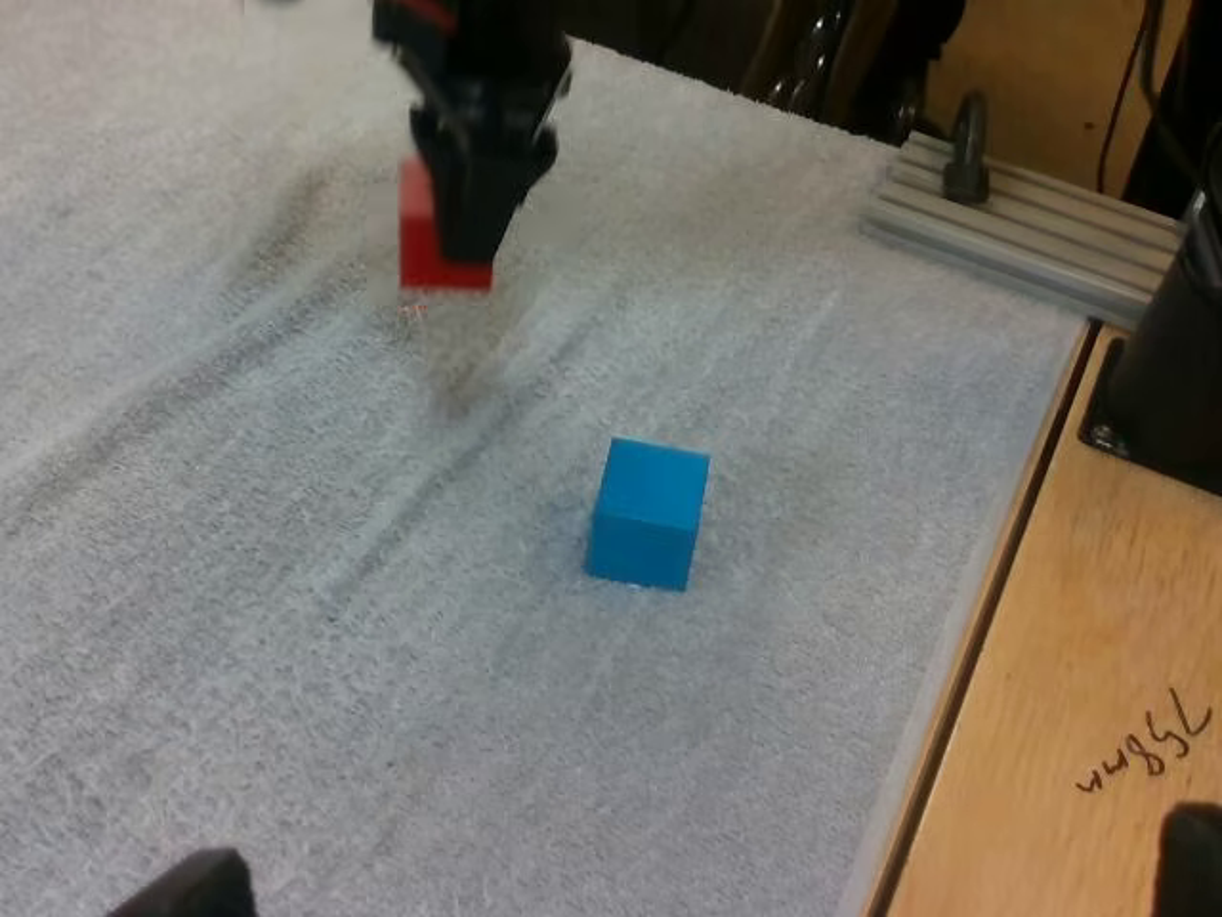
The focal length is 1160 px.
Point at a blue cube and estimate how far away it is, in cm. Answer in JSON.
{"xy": [652, 495], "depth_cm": 45.7}
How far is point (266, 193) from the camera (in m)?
0.637
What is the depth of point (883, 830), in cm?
40.8
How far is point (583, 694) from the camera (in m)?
0.438
